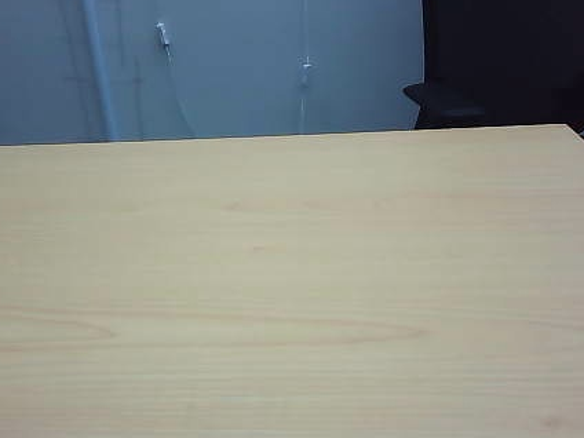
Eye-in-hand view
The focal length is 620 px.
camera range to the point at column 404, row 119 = 192 cm
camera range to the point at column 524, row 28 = 145 cm
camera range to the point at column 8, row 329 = 40 cm
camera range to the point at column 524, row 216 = 51 cm
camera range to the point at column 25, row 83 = 191 cm
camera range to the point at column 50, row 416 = 32 cm
